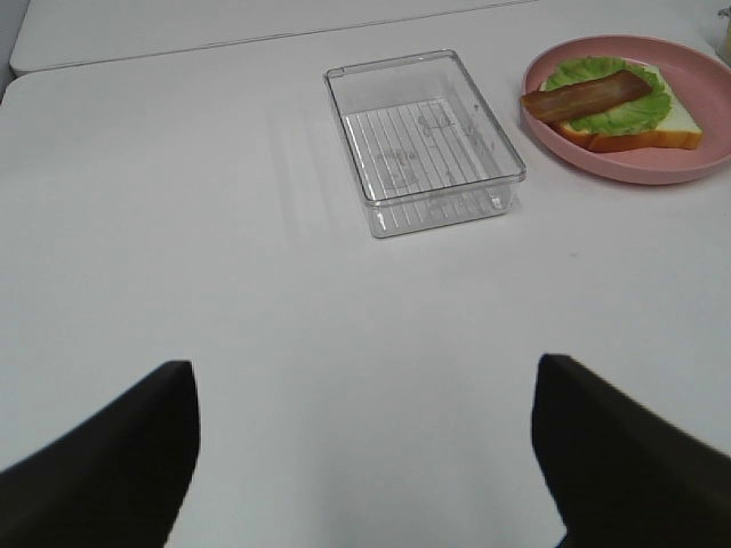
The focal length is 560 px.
Would the test x < width / 2 evaluate to true for the lettuce leaf?
no
Is a rightward sweep from the image centre the one that risks meeting the lettuce leaf?
yes
